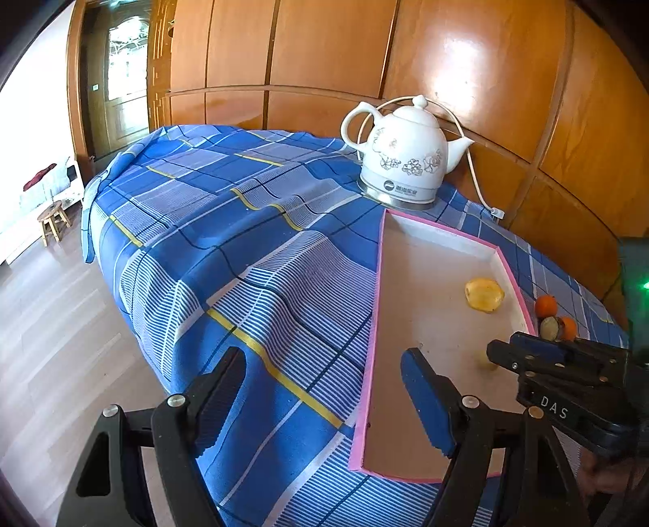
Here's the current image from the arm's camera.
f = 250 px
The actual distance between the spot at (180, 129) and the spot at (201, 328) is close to 29.3 inches.
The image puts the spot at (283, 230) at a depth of 11.9 inches.
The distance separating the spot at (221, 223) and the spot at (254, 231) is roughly 2.5 inches.
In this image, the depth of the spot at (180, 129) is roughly 23.1 inches.
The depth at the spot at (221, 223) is 11.8 inches.
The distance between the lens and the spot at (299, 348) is 7.8 inches.
